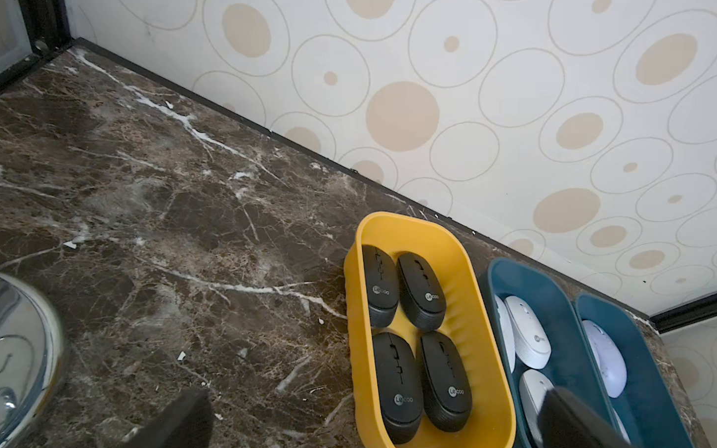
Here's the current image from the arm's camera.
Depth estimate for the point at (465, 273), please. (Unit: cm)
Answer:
41.6 centimetres
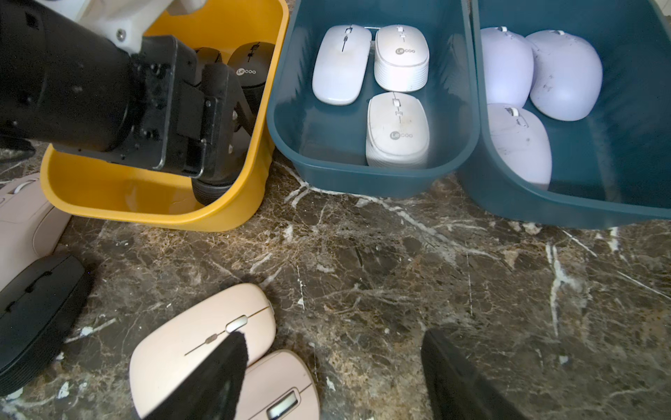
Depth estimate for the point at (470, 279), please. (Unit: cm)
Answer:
20.1 centimetres
